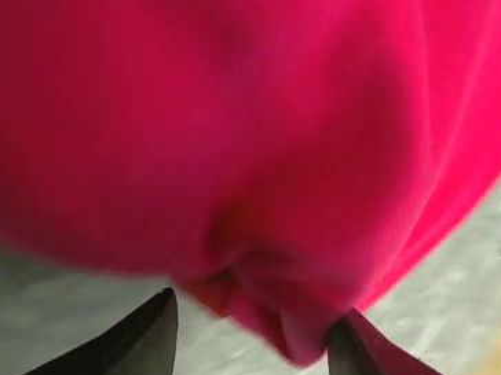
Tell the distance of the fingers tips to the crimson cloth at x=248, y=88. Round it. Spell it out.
two inches

